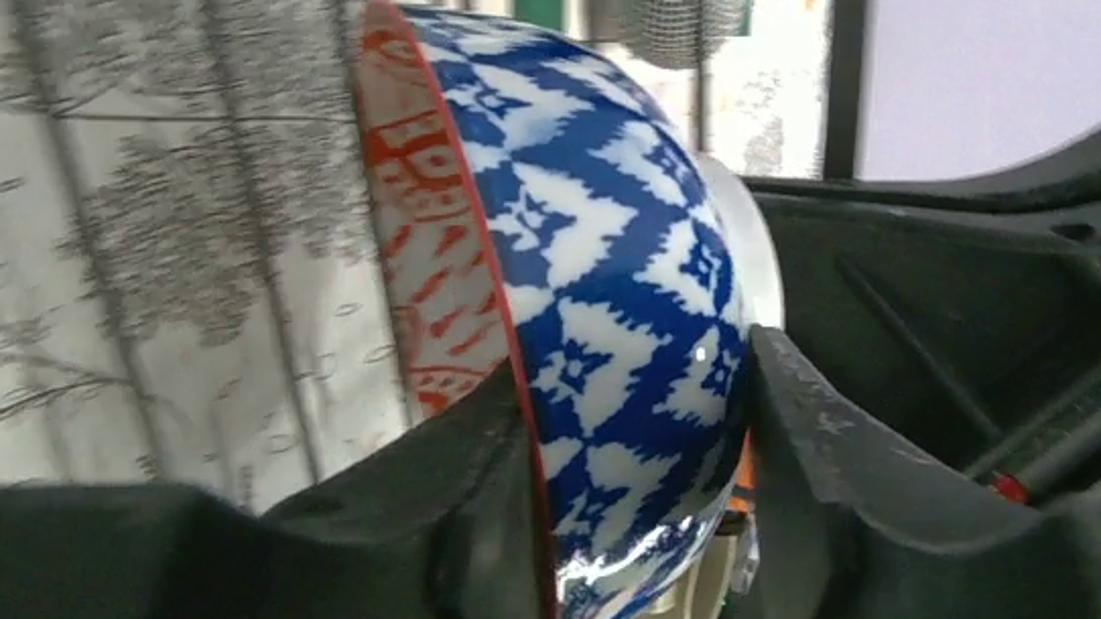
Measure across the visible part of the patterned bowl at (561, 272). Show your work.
Physical size ≈ 9.1 cm
Edges: (478, 17), (653, 600)
Apparent size = √((653 − 478)² + (600 − 17)²) = 609 px
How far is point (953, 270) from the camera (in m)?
0.180
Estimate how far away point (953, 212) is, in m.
0.185
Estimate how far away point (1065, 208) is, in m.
0.198
